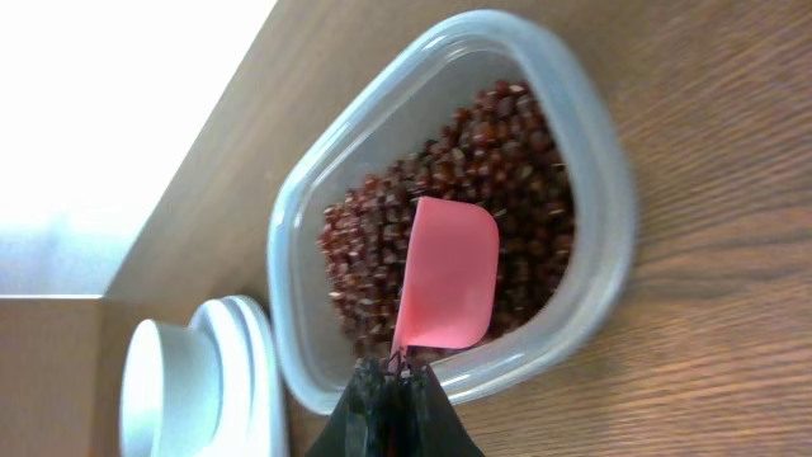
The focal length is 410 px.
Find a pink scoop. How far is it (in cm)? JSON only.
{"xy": [452, 258], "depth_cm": 11.0}
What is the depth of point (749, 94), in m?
0.136
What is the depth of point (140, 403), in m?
0.358
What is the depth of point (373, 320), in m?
0.181
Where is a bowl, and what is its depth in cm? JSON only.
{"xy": [484, 46], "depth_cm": 13.5}
